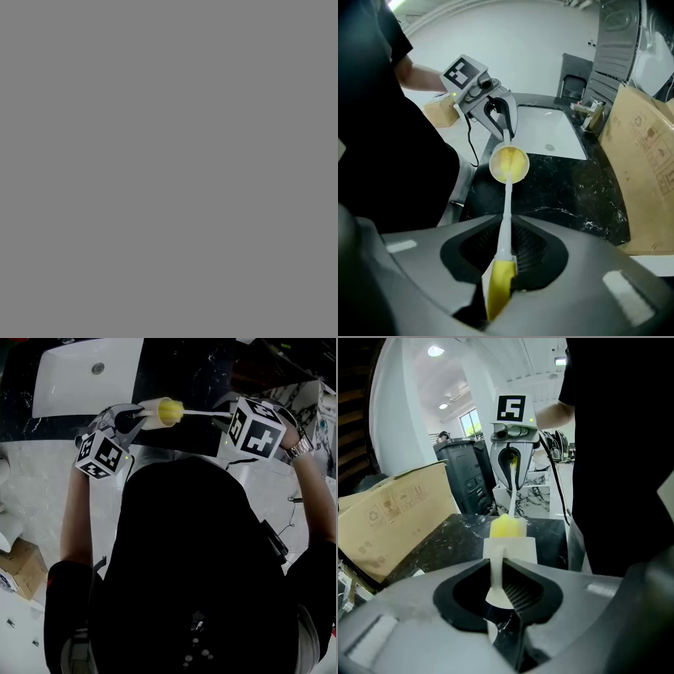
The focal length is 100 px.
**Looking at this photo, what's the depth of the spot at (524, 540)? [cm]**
~13.4 cm.

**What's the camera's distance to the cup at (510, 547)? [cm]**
~12.4 cm.

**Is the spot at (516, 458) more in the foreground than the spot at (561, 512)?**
Yes.

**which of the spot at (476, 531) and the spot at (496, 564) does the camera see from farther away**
The spot at (476, 531).

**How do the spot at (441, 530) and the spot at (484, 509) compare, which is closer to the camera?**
The spot at (441, 530).

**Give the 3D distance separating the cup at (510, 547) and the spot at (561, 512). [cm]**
~206.0 cm.

